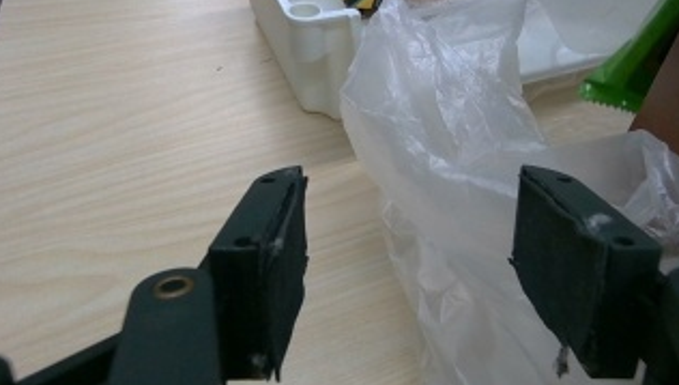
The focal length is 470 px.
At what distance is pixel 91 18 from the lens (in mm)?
383

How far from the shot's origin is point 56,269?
0.228 meters

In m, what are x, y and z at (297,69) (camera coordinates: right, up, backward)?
(-0.023, 0.069, -0.263)

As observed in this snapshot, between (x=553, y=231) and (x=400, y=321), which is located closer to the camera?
(x=553, y=231)

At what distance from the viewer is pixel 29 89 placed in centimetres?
31.9

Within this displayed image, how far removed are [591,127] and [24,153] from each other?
34.5 centimetres

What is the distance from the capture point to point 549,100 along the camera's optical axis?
306 mm

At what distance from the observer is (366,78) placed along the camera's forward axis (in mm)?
163

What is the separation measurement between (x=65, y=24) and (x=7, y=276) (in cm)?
23.6

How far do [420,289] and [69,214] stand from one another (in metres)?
0.182

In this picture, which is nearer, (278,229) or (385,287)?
(278,229)

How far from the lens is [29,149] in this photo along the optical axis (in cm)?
28.1

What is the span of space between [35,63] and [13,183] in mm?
121

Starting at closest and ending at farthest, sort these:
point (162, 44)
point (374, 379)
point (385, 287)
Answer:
point (374, 379), point (385, 287), point (162, 44)

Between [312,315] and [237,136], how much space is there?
0.419ft

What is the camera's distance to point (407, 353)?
7.80 inches

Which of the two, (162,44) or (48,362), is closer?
(48,362)

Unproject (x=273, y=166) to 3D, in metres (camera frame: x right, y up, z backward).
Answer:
(-0.037, 0.015, -0.271)

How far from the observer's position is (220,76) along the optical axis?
1.083 feet

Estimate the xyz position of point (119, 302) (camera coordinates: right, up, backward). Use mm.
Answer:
(-97, -48, -216)

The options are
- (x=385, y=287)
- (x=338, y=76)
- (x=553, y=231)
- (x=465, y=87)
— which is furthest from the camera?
(x=338, y=76)

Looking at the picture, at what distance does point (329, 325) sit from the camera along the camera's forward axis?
0.207 m

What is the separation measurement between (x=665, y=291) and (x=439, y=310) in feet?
0.435
